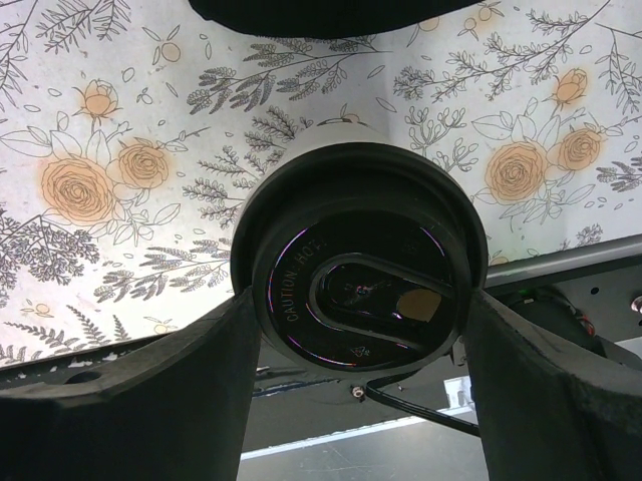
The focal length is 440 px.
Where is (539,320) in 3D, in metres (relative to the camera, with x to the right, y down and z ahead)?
(0.139, 0.051, 0.261)

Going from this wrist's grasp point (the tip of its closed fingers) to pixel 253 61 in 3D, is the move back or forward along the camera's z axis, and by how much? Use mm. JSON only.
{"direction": "forward", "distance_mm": 85}

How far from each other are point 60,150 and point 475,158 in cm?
23.7

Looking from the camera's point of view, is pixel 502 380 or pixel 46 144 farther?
pixel 46 144

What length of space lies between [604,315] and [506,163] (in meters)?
0.144

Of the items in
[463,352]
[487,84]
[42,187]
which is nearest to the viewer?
[487,84]

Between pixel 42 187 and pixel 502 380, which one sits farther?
pixel 42 187

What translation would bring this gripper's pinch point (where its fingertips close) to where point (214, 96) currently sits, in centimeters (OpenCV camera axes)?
(-7.1, -9.8, 9.3)

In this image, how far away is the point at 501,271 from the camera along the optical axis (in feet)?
0.957

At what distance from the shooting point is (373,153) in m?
0.136

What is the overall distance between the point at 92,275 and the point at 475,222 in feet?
0.809

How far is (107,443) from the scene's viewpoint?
0.064 meters

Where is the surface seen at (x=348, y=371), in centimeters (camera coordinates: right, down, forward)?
(1.0, 4.7, 15.4)

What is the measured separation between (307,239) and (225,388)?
0.155 feet

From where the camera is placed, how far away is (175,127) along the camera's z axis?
0.248 metres

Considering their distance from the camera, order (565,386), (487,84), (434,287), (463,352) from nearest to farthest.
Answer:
(565,386) < (434,287) < (487,84) < (463,352)

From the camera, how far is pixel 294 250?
0.134 metres

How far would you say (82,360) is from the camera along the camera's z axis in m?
0.320

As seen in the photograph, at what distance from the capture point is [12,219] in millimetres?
272

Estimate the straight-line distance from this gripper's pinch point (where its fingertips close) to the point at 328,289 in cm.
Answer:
1.4

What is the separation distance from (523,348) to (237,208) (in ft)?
0.682

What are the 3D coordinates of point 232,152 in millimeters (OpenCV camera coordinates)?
(-50, -50, 254)

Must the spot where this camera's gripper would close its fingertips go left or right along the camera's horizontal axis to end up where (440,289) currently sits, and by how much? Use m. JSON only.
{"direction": "right", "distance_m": 0.024}

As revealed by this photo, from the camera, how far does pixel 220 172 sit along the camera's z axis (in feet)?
0.852

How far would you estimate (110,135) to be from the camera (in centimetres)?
25.0

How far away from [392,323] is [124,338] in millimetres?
233

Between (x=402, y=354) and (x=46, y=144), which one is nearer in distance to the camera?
(x=402, y=354)
